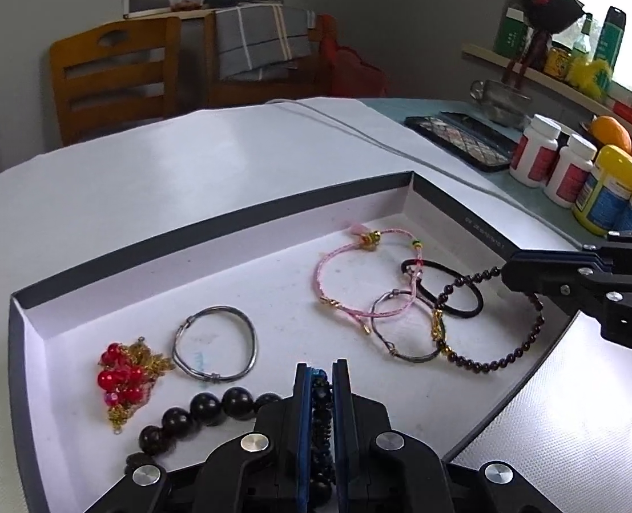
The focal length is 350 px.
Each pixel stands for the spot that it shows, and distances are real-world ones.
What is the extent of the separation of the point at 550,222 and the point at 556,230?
0.059 feet

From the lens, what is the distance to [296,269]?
0.23m

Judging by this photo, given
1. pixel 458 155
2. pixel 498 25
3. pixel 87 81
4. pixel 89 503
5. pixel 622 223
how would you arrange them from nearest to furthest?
pixel 89 503 → pixel 622 223 → pixel 458 155 → pixel 498 25 → pixel 87 81

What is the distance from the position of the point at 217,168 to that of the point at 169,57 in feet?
2.60

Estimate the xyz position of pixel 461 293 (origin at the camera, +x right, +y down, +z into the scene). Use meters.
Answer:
(0.100, 0.024, 0.226)

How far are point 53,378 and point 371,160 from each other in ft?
1.14

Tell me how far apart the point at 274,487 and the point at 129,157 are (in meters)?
0.37

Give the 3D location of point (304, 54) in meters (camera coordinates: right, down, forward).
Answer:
(-0.040, -0.640, 0.979)

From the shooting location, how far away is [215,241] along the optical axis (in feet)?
0.66

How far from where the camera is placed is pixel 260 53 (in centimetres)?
92.7

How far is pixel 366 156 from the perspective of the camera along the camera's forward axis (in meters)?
0.38

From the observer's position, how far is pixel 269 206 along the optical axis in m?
0.21

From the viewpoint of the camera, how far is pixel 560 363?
0.617ft

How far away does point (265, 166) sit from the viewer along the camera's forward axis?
33.5 cm

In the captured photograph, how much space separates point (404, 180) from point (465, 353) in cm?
14.4

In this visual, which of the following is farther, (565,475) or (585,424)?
(585,424)

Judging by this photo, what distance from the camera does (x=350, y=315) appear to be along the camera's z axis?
7.89 inches

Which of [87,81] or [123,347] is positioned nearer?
[123,347]

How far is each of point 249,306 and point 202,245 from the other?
4.5cm

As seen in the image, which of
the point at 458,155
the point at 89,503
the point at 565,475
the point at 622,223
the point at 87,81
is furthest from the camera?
the point at 87,81

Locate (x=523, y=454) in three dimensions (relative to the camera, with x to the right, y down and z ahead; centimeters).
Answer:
(11.1, 10.3, 14.0)

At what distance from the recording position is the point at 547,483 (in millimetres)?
126

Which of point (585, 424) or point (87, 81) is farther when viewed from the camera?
point (87, 81)
